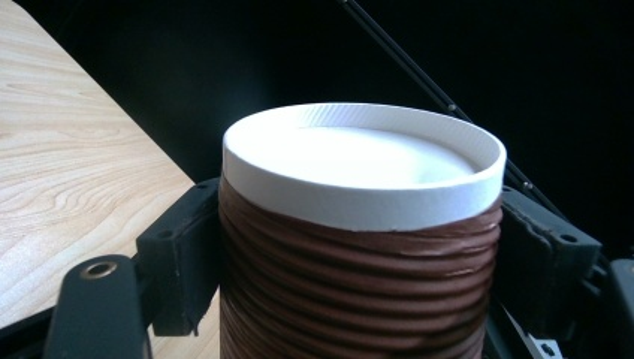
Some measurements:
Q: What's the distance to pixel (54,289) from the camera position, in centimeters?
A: 21.4 centimeters
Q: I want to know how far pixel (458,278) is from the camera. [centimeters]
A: 6.2 centimeters
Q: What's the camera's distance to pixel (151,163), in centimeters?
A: 39.0 centimeters
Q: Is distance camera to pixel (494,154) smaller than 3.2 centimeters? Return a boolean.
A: False
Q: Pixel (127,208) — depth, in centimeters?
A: 31.1 centimeters
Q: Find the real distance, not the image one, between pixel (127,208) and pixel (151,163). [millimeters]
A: 94 millimeters
